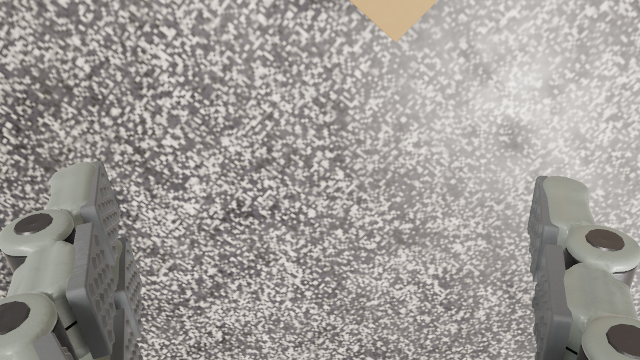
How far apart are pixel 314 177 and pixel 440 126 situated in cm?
9.8

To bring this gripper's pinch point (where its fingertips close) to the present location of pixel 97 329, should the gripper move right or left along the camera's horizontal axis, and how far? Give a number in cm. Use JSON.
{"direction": "left", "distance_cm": 4.4}

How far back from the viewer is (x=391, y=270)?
1.352 ft

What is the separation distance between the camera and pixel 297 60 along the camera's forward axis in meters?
0.327

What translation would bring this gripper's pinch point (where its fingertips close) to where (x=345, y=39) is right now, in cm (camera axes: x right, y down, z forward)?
(1.5, -10.1, 17.5)

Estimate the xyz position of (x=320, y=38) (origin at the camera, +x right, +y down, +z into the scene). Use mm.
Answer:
(0, -92, 320)

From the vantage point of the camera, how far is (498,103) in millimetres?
343

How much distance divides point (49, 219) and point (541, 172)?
345 millimetres

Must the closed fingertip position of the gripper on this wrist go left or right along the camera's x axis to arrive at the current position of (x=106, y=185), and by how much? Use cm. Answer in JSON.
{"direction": "left", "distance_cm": 6.0}

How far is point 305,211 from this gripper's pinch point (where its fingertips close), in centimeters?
23.8

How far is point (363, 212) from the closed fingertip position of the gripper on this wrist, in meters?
0.241

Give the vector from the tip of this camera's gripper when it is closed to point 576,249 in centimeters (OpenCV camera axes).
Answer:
(5.6, 0.5, -3.5)

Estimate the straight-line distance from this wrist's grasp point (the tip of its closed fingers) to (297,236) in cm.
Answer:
25.2

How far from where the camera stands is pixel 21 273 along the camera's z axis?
3.93 inches

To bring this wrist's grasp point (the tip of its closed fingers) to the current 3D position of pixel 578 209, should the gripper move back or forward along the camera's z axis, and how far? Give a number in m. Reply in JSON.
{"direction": "back", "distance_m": 0.022}

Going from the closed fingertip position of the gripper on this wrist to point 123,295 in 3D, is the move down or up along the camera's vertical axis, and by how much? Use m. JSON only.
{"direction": "down", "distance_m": 0.020}

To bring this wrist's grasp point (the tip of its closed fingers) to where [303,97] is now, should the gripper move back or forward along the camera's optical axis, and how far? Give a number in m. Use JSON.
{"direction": "forward", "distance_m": 0.194}

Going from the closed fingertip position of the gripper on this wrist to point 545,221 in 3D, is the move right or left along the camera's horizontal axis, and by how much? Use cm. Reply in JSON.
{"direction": "right", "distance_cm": 5.3}

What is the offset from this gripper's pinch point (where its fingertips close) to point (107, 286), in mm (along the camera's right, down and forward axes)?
(-48, 13, -37)

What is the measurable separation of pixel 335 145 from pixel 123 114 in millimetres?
149
